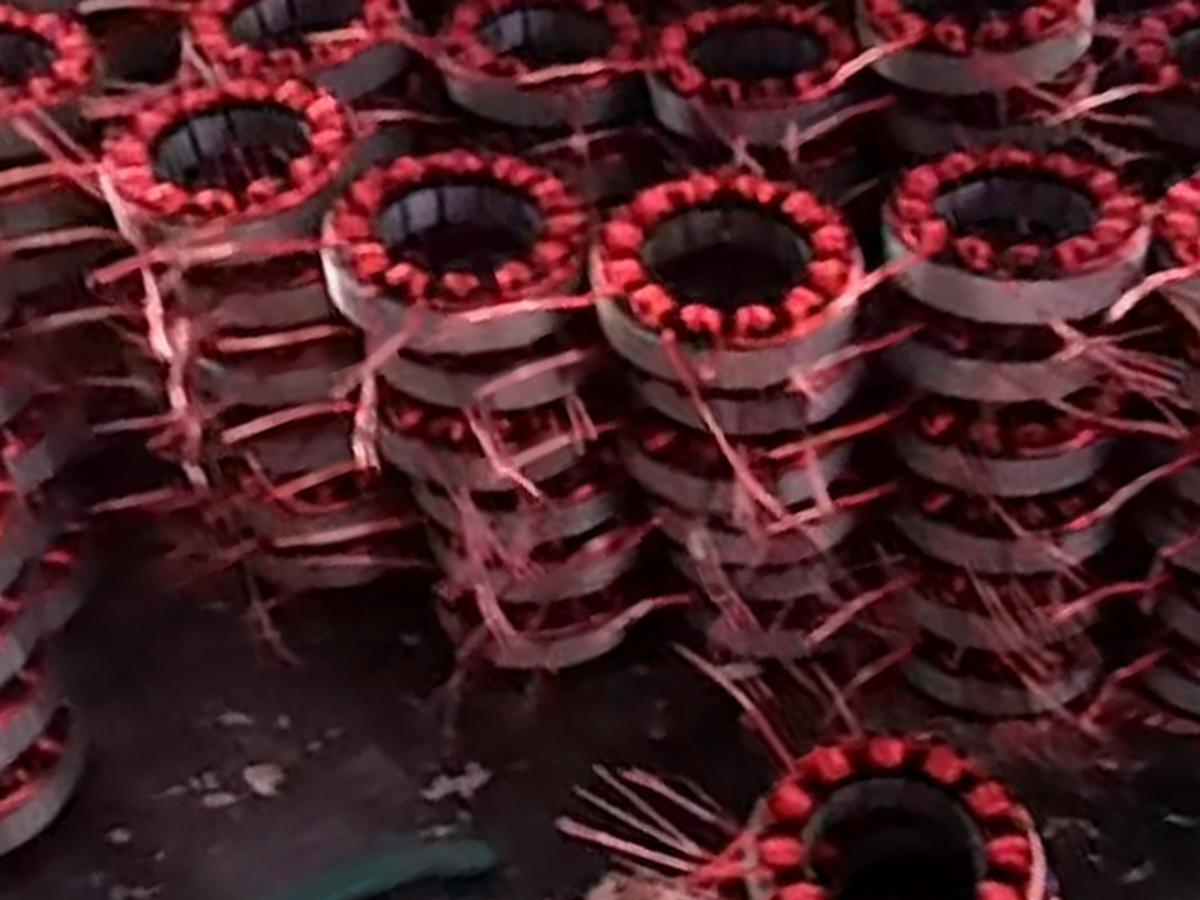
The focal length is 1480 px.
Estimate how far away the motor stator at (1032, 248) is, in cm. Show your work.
Edge pixels: (881, 233), (1150, 233)
Real size ≈ 9.2 cm
Apparent size = 1150 - 881 = 269 px
Depth = focal length · real size / apparent size = 1480 · 9.2 / 269 = 50.6 cm
